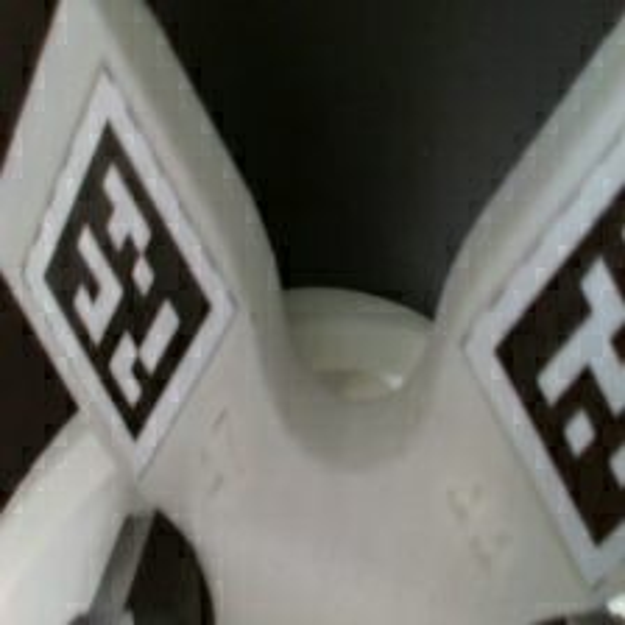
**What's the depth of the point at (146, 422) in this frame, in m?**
Approximately 0.068 m.

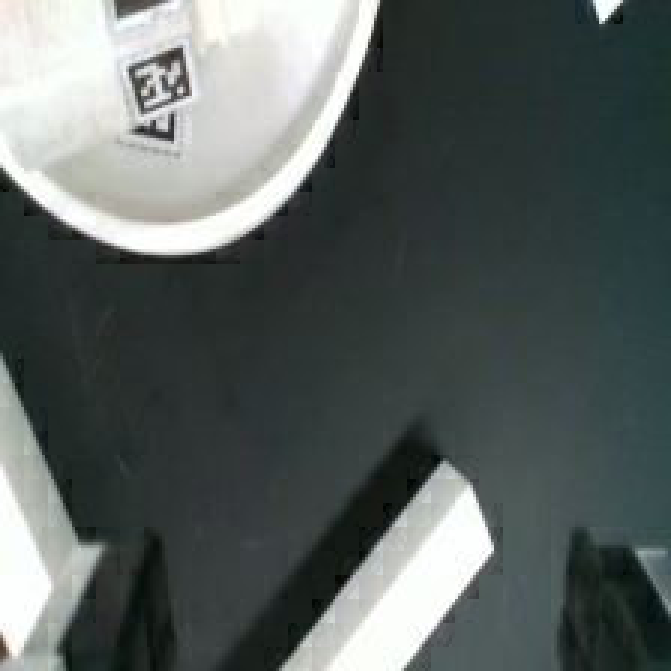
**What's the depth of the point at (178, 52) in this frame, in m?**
Approximately 0.172 m.

